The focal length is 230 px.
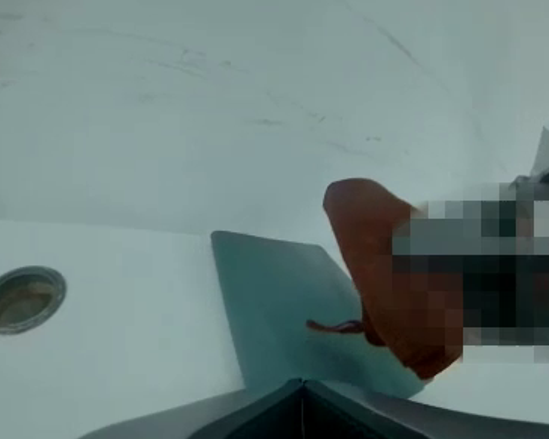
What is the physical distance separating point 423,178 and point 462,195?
0.171 meters

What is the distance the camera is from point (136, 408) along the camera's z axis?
9.3cm

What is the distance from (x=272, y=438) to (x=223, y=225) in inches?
9.87

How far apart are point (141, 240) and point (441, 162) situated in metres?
0.494

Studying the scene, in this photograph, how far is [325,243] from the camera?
0.361 meters

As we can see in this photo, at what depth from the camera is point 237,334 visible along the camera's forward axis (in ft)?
0.509

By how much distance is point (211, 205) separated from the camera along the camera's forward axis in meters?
0.281

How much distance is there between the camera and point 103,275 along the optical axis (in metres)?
0.175

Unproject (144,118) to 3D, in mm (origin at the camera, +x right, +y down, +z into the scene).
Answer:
(-134, -108, 225)

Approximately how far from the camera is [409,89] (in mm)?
298

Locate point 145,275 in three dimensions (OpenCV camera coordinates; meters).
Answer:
(-0.118, 0.046, 0.193)

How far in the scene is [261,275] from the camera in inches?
8.89

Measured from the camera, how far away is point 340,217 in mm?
165

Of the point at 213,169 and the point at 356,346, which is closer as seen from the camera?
the point at 356,346

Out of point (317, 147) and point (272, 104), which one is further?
point (317, 147)

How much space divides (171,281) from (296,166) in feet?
0.657

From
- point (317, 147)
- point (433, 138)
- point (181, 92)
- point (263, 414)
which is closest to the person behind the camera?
point (263, 414)

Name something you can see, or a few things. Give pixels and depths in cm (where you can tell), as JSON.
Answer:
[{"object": "notebook", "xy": [282, 308], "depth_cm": 18.8}, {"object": "cloth", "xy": [382, 288]}]
